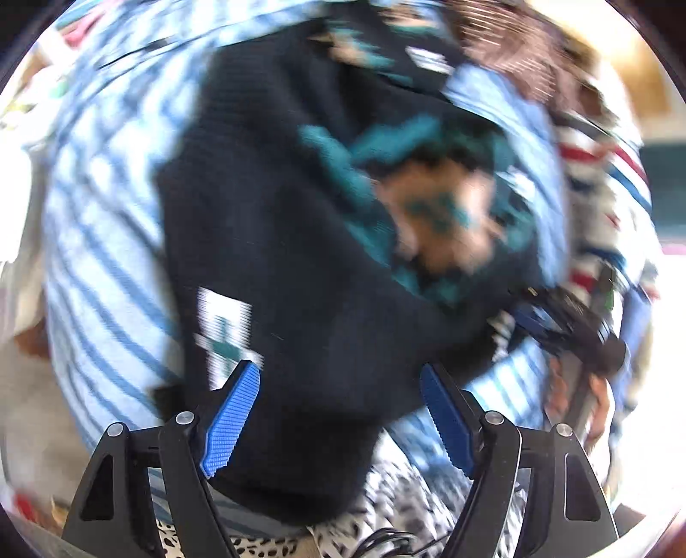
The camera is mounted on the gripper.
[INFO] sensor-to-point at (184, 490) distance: 0.041 m
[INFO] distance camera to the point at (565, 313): 0.184 m
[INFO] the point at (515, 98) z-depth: 0.334 m
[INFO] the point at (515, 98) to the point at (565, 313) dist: 0.449 m
